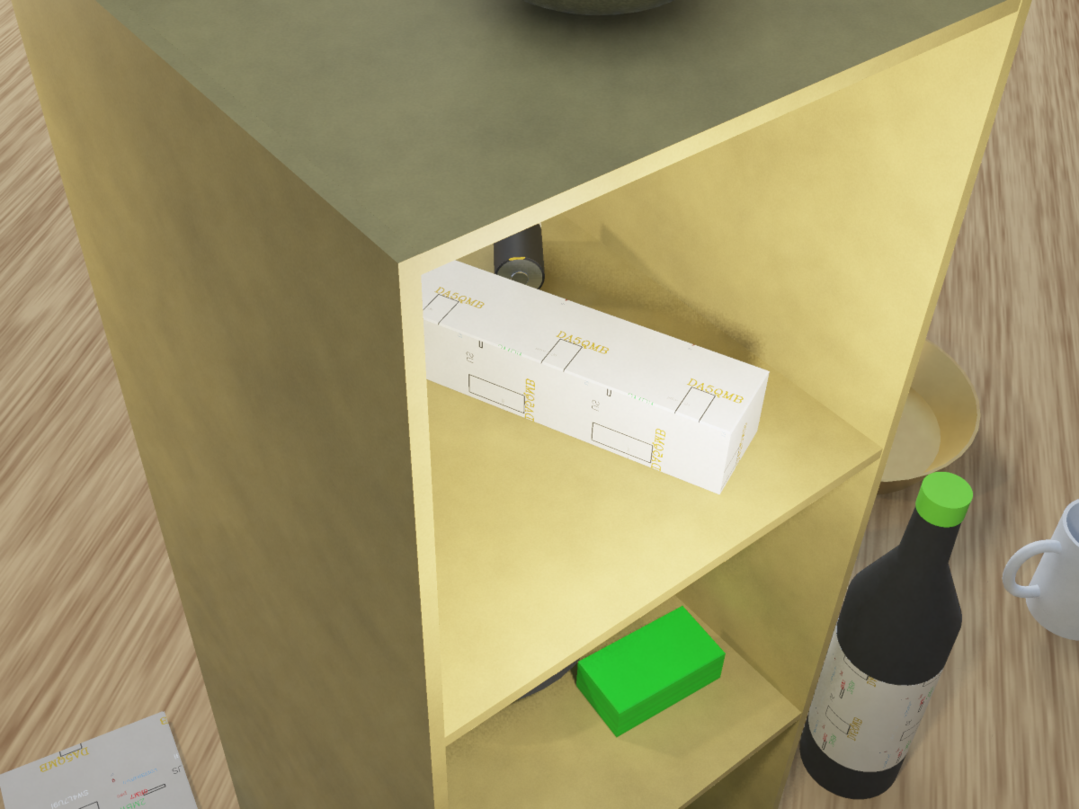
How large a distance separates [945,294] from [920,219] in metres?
0.932

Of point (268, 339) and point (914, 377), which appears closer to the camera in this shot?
point (268, 339)

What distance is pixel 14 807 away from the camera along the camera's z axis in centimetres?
88.8

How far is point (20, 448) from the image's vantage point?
3.833 ft

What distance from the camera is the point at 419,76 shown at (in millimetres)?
366

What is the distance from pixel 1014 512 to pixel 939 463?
8.0 centimetres

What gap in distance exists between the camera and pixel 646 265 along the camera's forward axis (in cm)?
65.4

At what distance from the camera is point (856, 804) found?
923 millimetres

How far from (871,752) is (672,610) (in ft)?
0.737

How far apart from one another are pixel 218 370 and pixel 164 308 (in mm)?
45

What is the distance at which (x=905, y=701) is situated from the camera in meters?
0.836

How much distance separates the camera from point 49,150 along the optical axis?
154.1 centimetres

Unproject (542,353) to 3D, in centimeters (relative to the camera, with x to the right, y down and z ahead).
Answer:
(0.1, -2.3, 55.1)

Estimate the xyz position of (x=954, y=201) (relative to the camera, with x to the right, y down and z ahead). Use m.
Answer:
(0.160, -0.078, 0.476)

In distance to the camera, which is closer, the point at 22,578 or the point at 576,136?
the point at 576,136

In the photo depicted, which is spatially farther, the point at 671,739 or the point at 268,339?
the point at 671,739

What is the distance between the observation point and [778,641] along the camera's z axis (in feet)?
2.316
